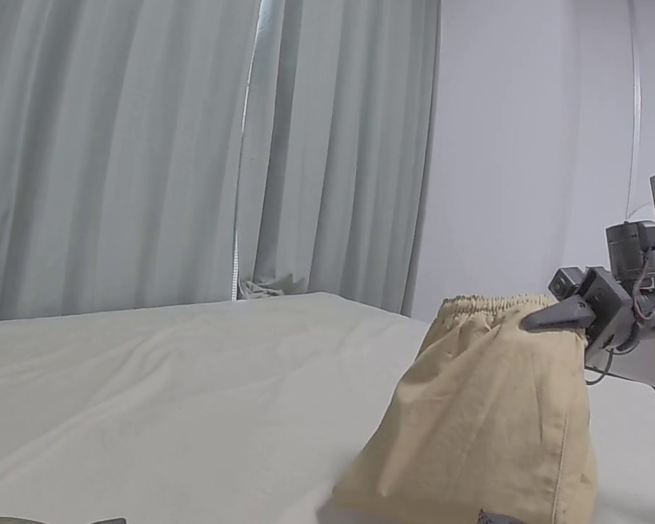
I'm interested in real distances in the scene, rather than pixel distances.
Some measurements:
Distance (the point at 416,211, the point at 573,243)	4 ft
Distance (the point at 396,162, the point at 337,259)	2 ft
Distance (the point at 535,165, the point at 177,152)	6 ft
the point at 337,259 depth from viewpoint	6 ft
